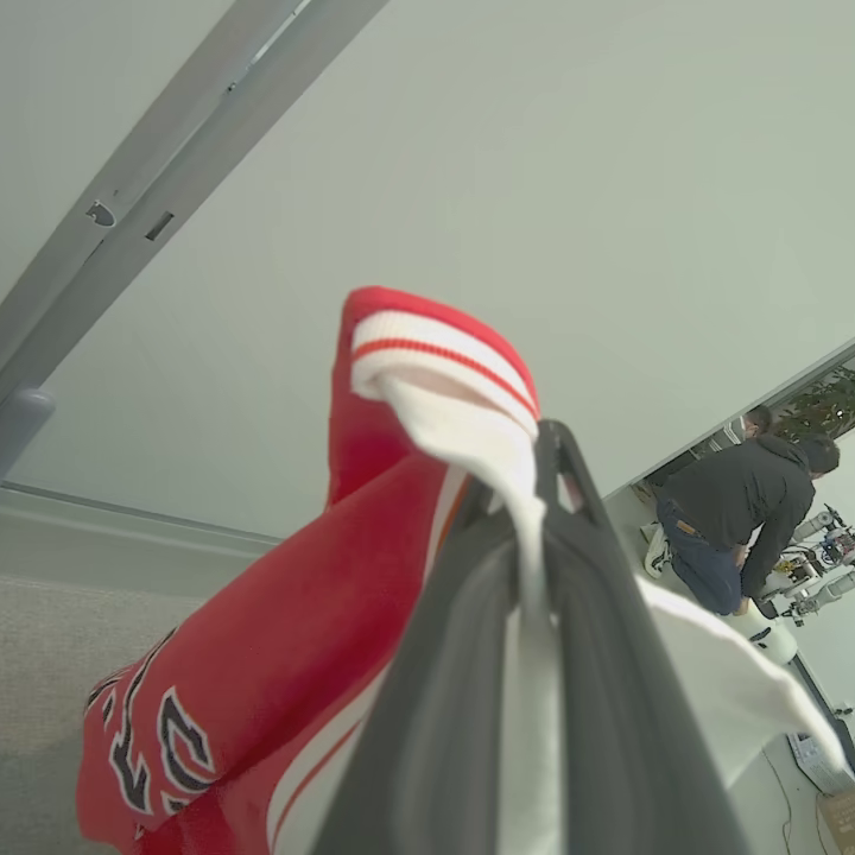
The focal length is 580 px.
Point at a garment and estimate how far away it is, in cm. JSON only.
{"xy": [741, 491], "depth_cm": 242.3}
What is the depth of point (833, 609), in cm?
331.7
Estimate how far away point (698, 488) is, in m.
2.52
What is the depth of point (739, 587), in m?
2.62
